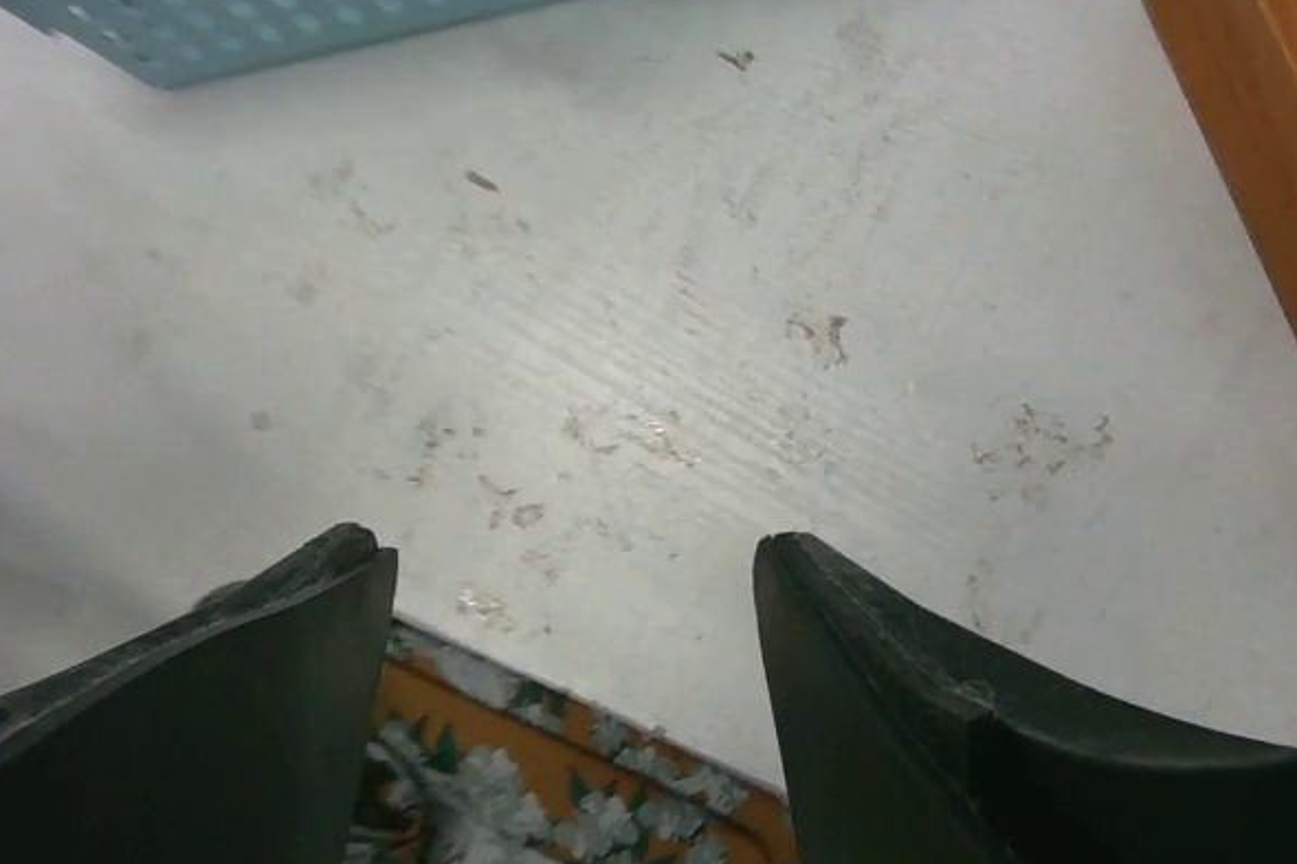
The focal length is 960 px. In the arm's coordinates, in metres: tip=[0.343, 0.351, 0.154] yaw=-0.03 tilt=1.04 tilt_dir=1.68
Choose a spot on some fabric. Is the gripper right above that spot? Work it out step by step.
Fabric: pixel (599, 840)
Where the gripper would land: (684, 560)
Error right in the picture ≈ -0.026 m
Error up in the picture ≈ -0.081 m
Picture right, in the arm's axes = (cos(yaw), sin(yaw)) = (cos(-0.03), sin(-0.03)) = (1.000, -0.030)
Picture up, in the arm's axes = (-sin(yaw), cos(yaw)) = (0.030, 1.000)
Move = error right × picture right + error up × picture up = -0.026 × (1.000, -0.030) + (-0.081) × (0.030, 1.000) = (-0.028, -0.080) m
Target = tip + move = (0.343, 0.351) + (-0.028, -0.080) = (0.315, 0.271) m
Distance to move = √((-0.028)² + (-0.080)²) = 0.085 m
Lined up (within 0.02 m)? 0.085 ≥ 0.02, so no
